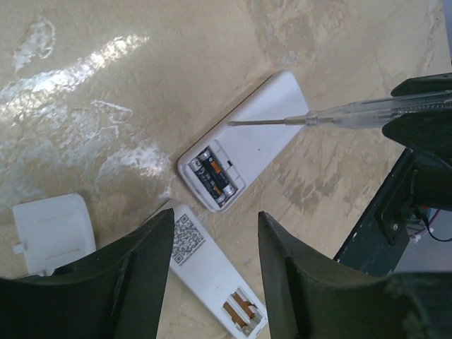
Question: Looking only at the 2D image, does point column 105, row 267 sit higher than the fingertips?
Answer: No.

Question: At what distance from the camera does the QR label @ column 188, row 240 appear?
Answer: The camera is 19 cm from the QR label @ column 188, row 240.

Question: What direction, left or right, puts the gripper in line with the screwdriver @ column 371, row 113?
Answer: The answer is right.

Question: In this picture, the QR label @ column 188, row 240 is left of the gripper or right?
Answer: My answer: left.

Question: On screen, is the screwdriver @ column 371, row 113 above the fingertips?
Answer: Yes.

